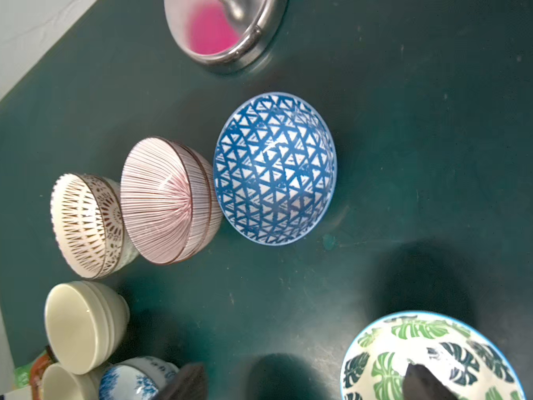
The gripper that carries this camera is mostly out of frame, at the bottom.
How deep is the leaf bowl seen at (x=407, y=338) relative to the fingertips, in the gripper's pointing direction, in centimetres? 10.7
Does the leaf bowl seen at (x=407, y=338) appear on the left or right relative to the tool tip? right
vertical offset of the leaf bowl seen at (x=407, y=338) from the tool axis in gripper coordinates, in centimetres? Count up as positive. -9.3
